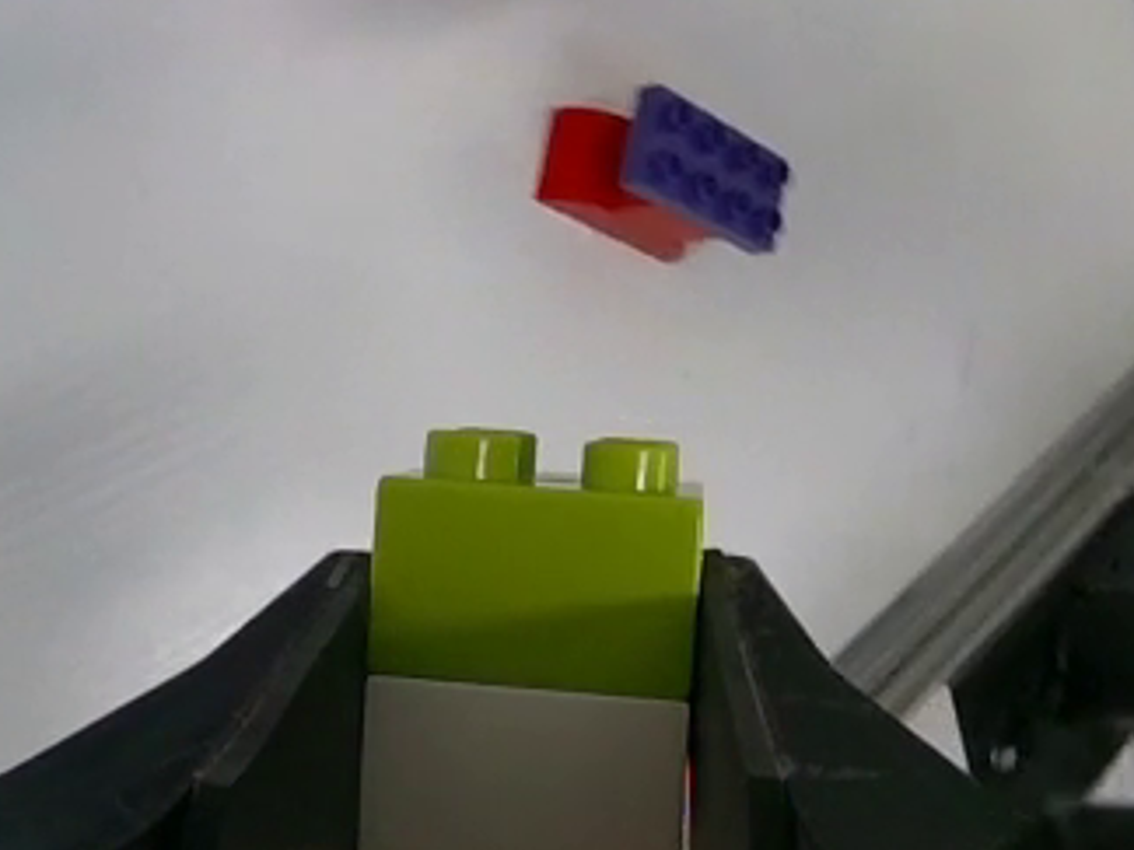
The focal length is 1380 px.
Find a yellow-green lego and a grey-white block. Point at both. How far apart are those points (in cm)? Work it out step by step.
Yellow-green lego: pixel (512, 578), depth ≈ 13.4 cm
Grey-white block: pixel (488, 781), depth ≈ 13.4 cm
Offset in the image plane ≈ 2.0 cm
Depth offset = 13.4 − 13.4 = 0.0 cm
Distance = √(offset in the image plane² + depth offset²) = √(2.0² + 0.0²) = 2.0 cm
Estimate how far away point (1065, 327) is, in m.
0.67
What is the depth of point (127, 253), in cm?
34.2
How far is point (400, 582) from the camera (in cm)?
13.5
